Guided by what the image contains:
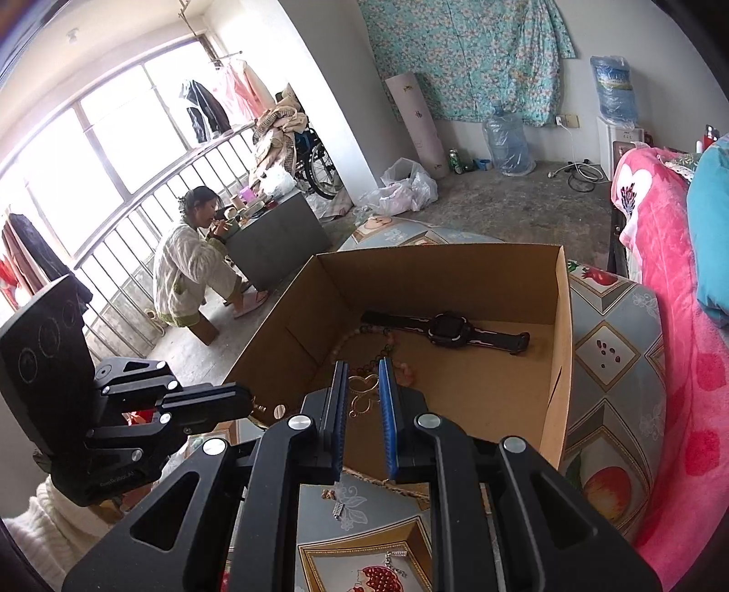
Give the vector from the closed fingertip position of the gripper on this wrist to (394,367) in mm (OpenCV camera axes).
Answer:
(38, 40, 197)

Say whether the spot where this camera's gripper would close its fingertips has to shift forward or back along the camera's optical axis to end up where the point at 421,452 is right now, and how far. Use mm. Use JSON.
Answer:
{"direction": "back", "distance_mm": 59}

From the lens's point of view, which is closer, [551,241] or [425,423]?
[425,423]

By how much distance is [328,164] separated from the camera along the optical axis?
2155 mm

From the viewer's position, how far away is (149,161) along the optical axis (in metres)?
1.81

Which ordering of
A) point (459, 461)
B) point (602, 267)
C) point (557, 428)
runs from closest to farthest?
point (459, 461) → point (557, 428) → point (602, 267)

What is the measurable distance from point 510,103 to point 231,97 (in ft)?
7.31

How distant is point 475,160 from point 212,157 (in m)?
2.32

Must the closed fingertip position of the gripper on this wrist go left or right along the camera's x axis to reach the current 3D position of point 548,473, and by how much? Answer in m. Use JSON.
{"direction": "right", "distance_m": 0.047}

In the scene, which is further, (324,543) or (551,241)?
(551,241)

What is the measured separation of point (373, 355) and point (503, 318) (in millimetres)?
166

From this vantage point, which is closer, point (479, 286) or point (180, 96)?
point (479, 286)

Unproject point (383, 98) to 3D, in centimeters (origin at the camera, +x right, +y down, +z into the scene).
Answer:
(16.0, -149.1, 165.0)

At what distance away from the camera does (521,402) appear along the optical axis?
0.23m

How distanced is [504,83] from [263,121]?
1768mm

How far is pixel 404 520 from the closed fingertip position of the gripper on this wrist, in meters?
0.18

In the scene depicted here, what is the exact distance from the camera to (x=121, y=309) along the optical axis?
5.930 ft

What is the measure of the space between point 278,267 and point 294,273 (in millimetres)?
111

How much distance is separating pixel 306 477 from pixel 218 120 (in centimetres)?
241.0

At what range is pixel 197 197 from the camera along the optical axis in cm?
136.4

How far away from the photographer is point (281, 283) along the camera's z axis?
1683mm

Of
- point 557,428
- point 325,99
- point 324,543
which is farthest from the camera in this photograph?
point 325,99

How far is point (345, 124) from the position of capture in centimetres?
150.1

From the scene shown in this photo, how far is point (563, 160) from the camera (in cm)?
134.6

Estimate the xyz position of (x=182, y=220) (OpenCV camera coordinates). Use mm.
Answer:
(-1035, -476, 1340)

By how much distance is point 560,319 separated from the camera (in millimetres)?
202

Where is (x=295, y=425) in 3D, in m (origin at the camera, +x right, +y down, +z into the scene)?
(-0.019, 0.036, 0.075)
